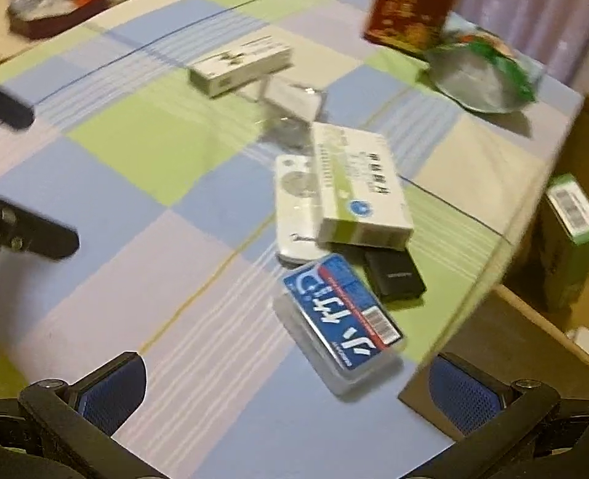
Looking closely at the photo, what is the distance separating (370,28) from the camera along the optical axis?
566 mm

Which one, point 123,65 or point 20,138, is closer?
point 20,138

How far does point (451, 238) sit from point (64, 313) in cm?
30.5

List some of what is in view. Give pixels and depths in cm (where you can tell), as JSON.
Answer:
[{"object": "white-green medicine box", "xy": [359, 186], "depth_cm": 33.6}, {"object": "blue-labelled clear case", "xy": [342, 316]}]

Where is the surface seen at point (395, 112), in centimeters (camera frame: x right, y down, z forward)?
(11.0, -13.7, 48.0)

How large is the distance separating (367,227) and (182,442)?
183 millimetres

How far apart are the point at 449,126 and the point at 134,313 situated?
0.384 meters

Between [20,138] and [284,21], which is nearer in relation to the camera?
[20,138]

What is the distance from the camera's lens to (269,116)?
40.0cm

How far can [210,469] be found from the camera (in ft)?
0.751

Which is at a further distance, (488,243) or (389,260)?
(488,243)

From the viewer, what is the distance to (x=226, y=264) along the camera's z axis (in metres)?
0.319

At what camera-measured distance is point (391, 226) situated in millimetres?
315

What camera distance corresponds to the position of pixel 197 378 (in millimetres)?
262

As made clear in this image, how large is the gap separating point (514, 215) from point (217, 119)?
0.982ft

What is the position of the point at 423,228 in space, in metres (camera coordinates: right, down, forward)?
(0.108, -0.009, 0.377)

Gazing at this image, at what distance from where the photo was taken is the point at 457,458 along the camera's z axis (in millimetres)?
64

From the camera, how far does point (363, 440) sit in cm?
25.3
